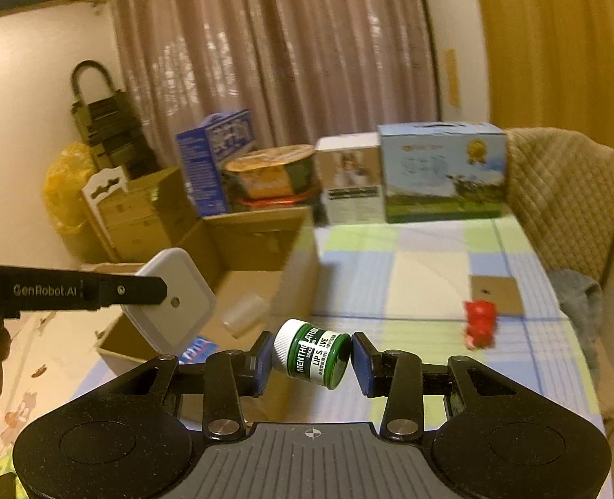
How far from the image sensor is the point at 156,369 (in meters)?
0.08

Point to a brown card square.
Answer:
(496, 296)

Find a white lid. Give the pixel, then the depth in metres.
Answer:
[284,346], 0.125 metres

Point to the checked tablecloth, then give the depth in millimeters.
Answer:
(428, 269), 514 millimeters

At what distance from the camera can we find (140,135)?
180.6cm

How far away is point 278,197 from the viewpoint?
667 mm

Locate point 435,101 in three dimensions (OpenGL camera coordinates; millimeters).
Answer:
(626, 739, -1282)

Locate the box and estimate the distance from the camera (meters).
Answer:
(297,269), 0.418 meters

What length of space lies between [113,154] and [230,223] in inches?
63.27

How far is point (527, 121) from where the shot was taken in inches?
22.53

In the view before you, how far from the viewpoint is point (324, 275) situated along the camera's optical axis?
0.56 metres

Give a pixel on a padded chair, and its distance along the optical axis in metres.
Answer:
[566,196], 0.578 metres

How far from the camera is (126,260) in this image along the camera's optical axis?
54.68 inches

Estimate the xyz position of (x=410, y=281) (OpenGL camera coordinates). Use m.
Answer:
(0.176, -0.054, -0.497)

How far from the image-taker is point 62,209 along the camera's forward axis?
4.032ft

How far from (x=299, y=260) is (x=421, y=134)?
35.8 centimetres

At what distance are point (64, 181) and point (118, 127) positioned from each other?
0.64 metres

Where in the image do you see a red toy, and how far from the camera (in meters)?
(481, 318), 0.358 meters

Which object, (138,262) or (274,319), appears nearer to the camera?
(274,319)

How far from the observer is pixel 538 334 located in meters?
0.34

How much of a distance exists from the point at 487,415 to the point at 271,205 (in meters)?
0.64

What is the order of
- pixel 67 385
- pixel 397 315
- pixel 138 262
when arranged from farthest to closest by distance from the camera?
pixel 138 262 → pixel 67 385 → pixel 397 315

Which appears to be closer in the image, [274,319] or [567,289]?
[274,319]
